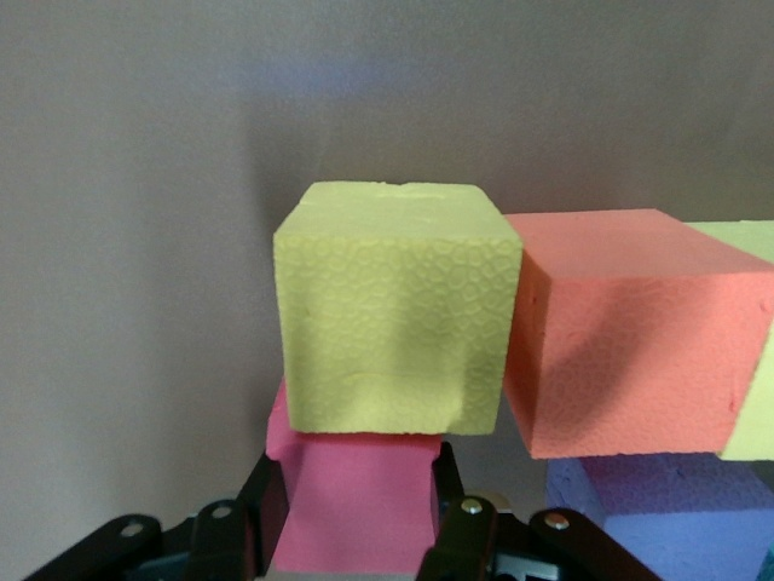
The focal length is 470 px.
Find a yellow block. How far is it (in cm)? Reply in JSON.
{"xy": [393, 320], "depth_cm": 11.6}
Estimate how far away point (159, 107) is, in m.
0.154
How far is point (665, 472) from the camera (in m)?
0.168
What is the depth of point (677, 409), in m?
0.130
